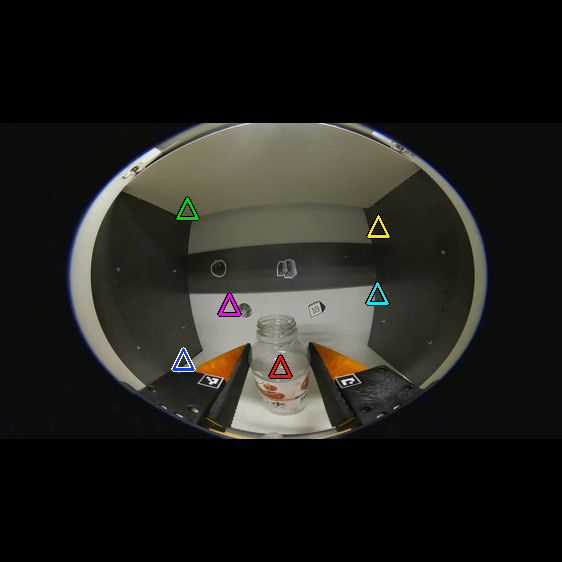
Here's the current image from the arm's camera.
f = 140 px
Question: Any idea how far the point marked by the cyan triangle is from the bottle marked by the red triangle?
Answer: 301mm.

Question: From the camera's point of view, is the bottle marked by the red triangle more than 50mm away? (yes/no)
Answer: Yes.

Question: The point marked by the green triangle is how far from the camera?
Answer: 225mm.

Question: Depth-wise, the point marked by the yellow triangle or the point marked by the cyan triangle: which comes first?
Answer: The point marked by the yellow triangle.

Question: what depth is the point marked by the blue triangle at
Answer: 225mm.

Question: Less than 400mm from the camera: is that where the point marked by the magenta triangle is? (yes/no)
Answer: Yes.

